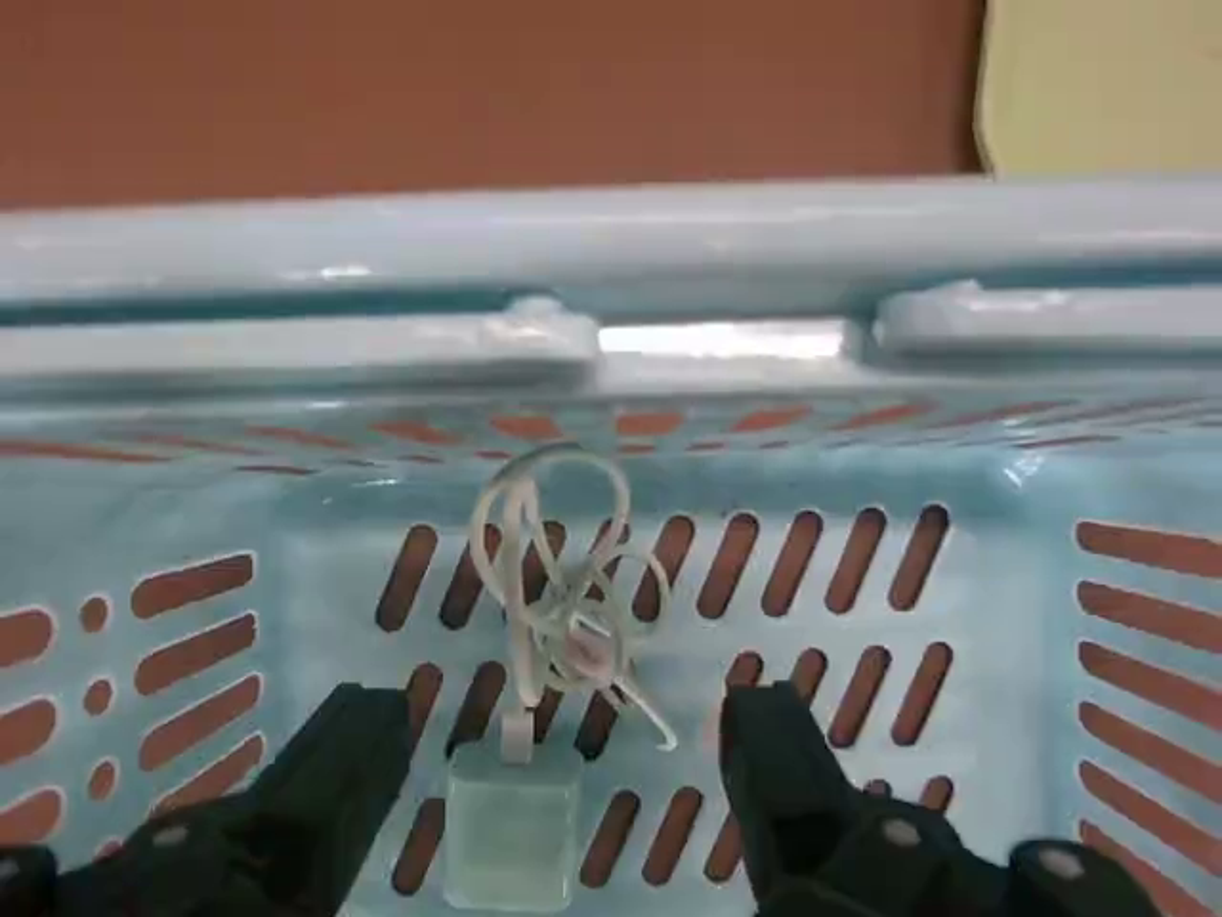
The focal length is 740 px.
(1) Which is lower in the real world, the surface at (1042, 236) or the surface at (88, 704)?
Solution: the surface at (88, 704)
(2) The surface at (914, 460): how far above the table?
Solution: ~0.000m
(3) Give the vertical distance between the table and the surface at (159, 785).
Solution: ~0.067m
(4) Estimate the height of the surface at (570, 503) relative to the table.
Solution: ~0.000m
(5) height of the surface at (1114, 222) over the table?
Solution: ~0.177m
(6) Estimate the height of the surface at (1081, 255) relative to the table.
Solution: ~0.176m
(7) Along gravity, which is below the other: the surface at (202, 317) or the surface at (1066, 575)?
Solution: the surface at (1066, 575)
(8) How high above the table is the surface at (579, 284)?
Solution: ~0.174m
